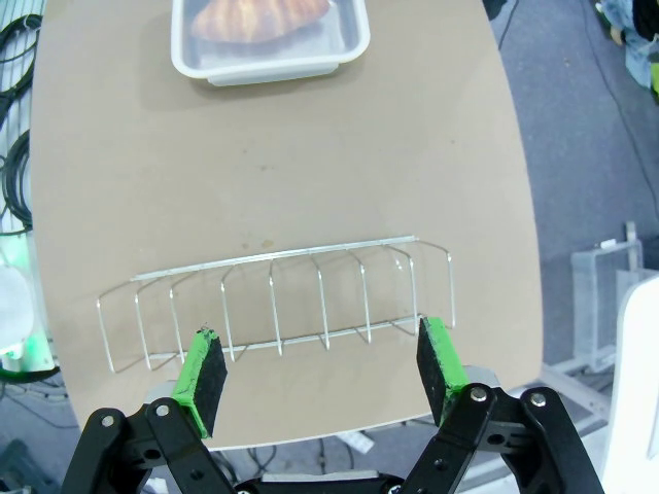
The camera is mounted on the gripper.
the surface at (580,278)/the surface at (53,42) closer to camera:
The surface at (53,42).
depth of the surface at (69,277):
14.4in.
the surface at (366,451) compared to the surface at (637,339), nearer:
The surface at (637,339).
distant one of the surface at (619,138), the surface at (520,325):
The surface at (619,138).
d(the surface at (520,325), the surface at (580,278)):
56.1in.
